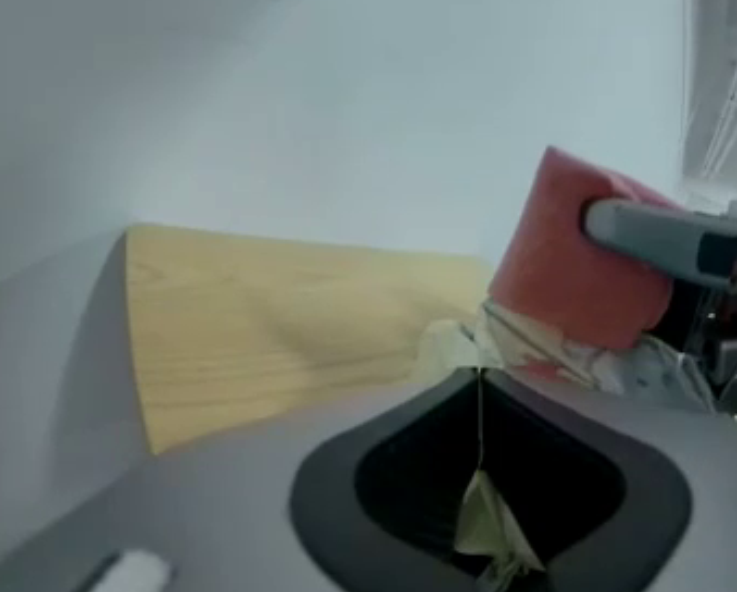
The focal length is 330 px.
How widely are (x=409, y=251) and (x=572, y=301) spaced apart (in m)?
0.40

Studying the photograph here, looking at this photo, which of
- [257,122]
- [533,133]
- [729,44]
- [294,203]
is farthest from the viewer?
[729,44]

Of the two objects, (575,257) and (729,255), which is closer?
(729,255)

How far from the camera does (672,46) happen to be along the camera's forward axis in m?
0.81

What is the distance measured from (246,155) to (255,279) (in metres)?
0.13

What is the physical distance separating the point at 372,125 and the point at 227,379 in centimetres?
31.8

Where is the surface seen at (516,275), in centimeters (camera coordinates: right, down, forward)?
(8.2, -0.9, 17.2)

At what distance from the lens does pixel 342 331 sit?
0.29 meters

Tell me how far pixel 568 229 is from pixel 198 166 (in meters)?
0.33

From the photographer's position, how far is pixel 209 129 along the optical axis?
0.29m

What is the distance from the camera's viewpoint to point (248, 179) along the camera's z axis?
340 mm

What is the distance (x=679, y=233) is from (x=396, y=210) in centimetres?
40.6

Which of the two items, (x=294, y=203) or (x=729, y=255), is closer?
(x=729, y=255)

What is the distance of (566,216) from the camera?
14.3 centimetres

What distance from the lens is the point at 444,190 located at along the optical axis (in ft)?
1.68

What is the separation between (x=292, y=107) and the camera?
12.38 inches

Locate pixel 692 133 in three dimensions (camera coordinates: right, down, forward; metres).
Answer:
(4.006, -1.870, 2.437)

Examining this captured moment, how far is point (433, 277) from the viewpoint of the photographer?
1.565ft

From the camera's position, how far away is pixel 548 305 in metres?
0.17

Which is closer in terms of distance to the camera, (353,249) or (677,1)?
(353,249)

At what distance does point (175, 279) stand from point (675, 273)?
33.4cm

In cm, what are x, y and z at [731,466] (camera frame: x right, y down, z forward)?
(5.9, 3.7, 3.5)

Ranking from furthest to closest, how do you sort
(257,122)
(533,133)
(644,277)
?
1. (533,133)
2. (257,122)
3. (644,277)
